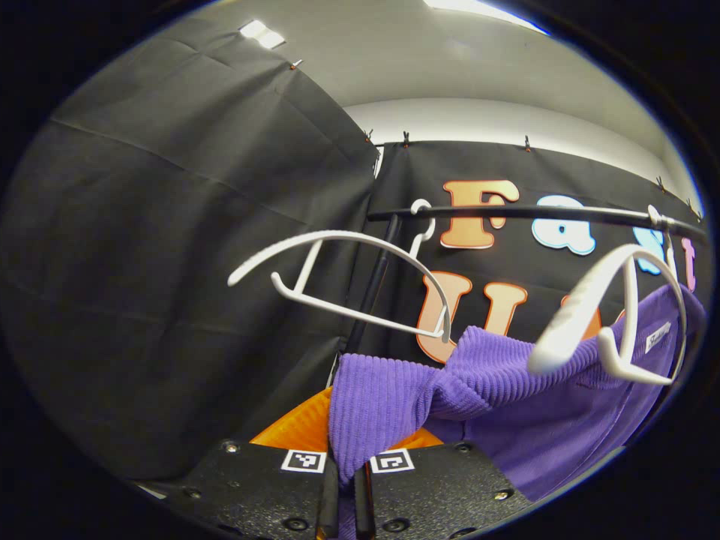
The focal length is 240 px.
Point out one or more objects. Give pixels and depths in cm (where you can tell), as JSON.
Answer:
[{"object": "black rail", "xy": [545, 214], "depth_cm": 20.5}, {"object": "white hanger", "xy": [631, 310]}, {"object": "purple garment", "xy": [507, 376]}]

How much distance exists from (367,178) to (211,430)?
1249 millimetres

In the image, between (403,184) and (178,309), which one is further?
(403,184)

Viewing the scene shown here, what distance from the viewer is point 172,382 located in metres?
0.397

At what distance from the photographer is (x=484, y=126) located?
1.477 m

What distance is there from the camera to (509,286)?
608 mm

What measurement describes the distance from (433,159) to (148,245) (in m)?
1.065

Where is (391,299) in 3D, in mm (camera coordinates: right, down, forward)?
(113, 122, 856)

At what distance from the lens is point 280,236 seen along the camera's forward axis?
66.5 cm

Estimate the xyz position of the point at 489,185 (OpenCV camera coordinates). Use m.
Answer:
(0.476, -0.350, 0.737)

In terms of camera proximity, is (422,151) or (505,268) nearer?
(505,268)

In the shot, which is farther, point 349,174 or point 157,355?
point 349,174

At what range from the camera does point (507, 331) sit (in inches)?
22.65

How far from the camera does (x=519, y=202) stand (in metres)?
0.660

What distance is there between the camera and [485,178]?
0.754m

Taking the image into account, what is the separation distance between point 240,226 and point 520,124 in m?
2.217

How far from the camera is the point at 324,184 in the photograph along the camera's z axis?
2.597 ft

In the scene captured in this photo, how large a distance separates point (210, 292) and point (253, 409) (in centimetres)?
44.8
